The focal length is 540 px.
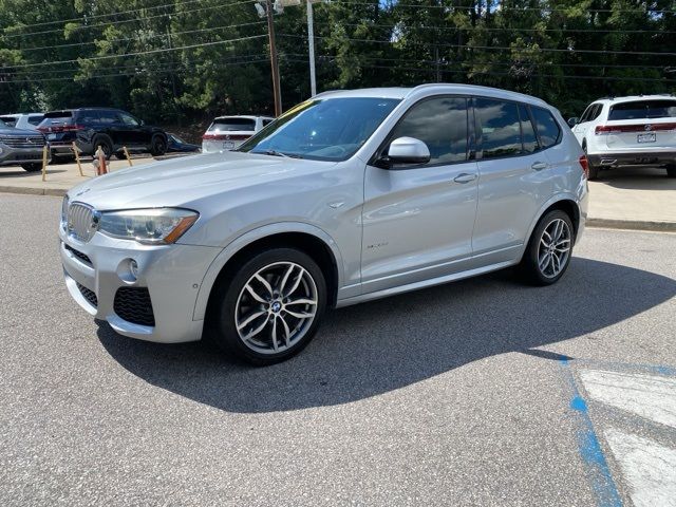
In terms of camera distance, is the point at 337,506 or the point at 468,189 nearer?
the point at 337,506

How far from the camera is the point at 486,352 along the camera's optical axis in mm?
3801

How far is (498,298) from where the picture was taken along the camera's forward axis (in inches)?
196

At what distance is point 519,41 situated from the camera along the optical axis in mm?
36281

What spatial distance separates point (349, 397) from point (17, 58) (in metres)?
63.3

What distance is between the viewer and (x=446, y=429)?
284cm

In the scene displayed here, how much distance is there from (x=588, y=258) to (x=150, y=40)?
159ft

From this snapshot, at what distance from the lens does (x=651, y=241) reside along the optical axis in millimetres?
7605

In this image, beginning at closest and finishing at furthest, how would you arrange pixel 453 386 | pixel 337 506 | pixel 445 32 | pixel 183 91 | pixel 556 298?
pixel 337 506, pixel 453 386, pixel 556 298, pixel 445 32, pixel 183 91

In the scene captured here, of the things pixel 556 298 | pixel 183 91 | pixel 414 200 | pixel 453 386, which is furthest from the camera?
pixel 183 91

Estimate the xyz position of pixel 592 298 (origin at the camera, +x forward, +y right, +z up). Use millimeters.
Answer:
(5012, 2362, -417)

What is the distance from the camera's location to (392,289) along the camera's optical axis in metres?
4.05

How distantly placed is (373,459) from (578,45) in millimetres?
44477

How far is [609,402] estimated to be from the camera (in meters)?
3.13

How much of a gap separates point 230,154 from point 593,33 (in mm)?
42399

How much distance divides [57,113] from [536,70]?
3038cm

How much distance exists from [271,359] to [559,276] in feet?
11.0

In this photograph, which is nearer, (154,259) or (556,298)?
(154,259)

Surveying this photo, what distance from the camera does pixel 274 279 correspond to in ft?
11.5

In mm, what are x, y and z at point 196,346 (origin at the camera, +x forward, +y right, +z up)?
(3799, -994, -659)

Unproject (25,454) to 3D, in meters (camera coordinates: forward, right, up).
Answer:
(2.56, -1.48, -0.96)

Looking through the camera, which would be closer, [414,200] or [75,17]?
[414,200]

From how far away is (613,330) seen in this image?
424 centimetres
